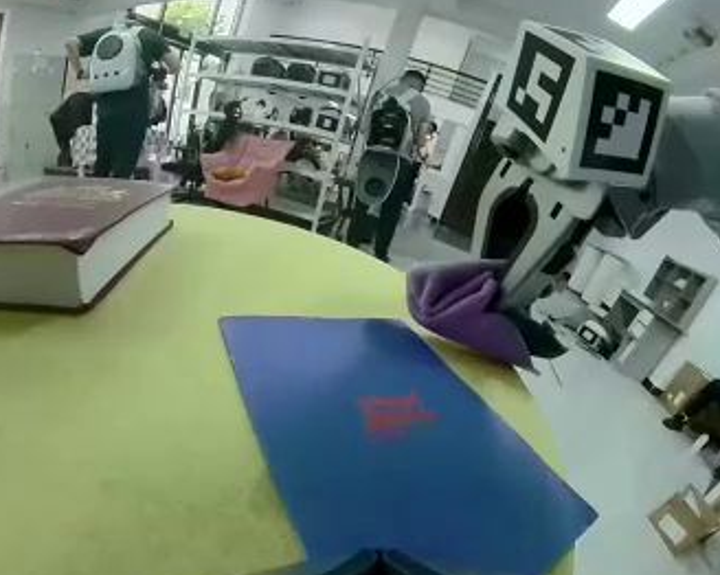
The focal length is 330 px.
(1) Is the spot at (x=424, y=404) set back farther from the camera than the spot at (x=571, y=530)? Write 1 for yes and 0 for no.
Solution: 1
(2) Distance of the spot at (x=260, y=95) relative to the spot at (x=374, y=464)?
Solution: 450.7 centimeters
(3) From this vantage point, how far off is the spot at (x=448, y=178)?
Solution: 531.9 centimeters
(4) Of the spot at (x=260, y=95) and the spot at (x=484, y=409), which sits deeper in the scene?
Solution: the spot at (x=260, y=95)
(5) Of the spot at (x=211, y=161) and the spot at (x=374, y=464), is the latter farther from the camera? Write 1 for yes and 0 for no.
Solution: 0
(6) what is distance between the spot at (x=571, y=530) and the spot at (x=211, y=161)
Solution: 365.4 centimeters
